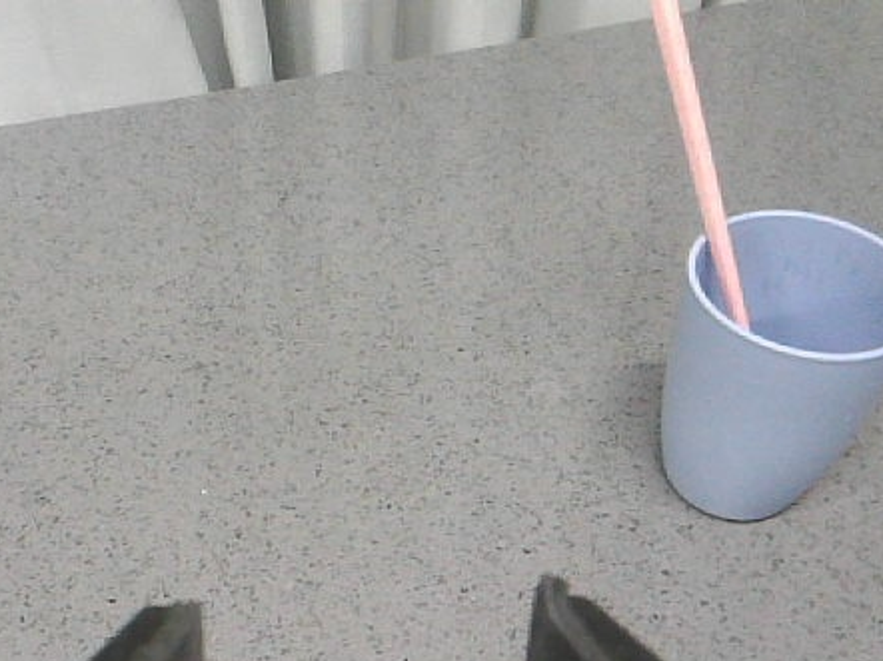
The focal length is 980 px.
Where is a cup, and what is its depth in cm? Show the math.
Position in the image: (766, 404)
Endpoints: (677, 489), (851, 223)
Size in the image = √((851 - 677)² + (489 - 223)²) = 318 px
Physical size ≈ 11.7 cm
Distance = focal length × physical size / size in the image = 980 × 11.7 / 318 = 36.1 cm
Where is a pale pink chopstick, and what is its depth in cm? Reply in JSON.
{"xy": [676, 38], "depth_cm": 31.4}
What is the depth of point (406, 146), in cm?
58.6
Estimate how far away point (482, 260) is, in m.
0.514
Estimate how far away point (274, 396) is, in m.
0.452
